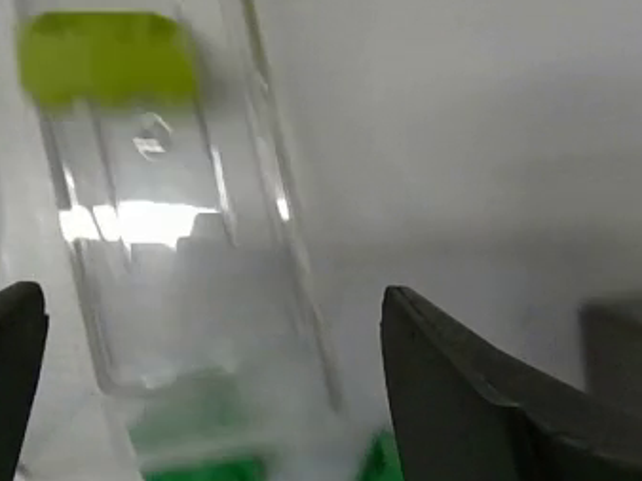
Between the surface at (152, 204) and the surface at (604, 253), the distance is 13 cm.
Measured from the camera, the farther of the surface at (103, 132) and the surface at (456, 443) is the surface at (103, 132).
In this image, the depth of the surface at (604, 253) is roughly 23 cm.
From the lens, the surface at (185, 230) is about 23 cm away.
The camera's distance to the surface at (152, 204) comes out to 23 cm.
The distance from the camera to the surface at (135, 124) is 22 cm.
